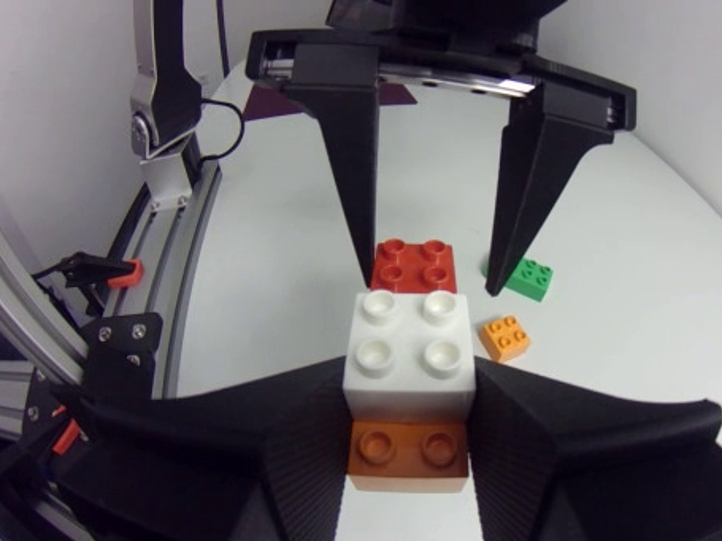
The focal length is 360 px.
Would rotating the camera to the right push the small green brick near (532, 278) further from the centre of view? -> no
Were the orange brick near (506, 337) exchanged with an item placed at the very middle of the picture, in which direction, left or right, would the orange brick near (506, 337) be carried? -> left
Is a left pan the correct fix for the orange brick near (506, 337) being off-centre? -> no
Would the small green brick near (532, 278) appear on the right or left if this photo were shown unmirrored? -> right
